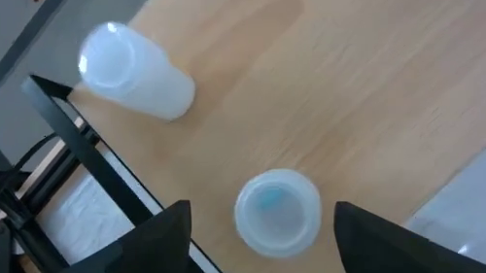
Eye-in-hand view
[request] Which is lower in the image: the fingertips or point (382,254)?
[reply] Point (382,254)
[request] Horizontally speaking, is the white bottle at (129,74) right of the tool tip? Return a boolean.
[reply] False
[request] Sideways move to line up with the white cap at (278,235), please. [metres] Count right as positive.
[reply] +0.007
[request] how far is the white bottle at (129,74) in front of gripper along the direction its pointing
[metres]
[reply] 0.036
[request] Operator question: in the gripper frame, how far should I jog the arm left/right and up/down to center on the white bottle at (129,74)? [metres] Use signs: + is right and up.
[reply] (-0.053, +0.044)
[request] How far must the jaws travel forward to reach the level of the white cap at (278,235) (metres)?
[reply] 0.010
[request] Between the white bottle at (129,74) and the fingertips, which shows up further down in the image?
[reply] The fingertips
